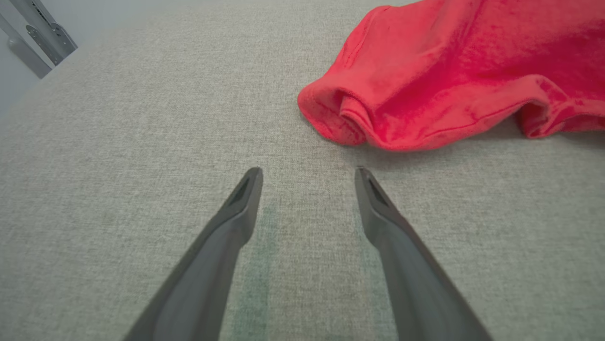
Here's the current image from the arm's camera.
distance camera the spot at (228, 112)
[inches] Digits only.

6.4

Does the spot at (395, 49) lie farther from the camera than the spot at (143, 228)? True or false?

True

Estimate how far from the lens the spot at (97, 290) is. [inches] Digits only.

4.2

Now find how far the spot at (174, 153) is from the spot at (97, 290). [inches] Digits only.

3.2

